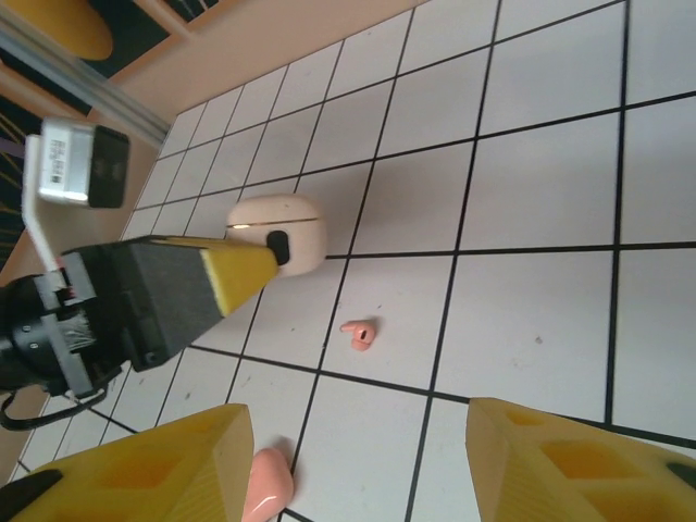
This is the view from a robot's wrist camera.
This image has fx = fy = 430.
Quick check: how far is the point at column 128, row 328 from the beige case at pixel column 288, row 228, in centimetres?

Somewhere around 9.2 centimetres.

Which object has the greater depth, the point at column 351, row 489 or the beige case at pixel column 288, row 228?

I think the point at column 351, row 489.

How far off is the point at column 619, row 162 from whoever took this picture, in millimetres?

It's about 264 millimetres away.

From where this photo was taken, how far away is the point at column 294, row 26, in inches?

21.1 inches, roughly.

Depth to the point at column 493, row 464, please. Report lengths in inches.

That's 3.0 inches.

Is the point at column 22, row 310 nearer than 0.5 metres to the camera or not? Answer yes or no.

Yes.

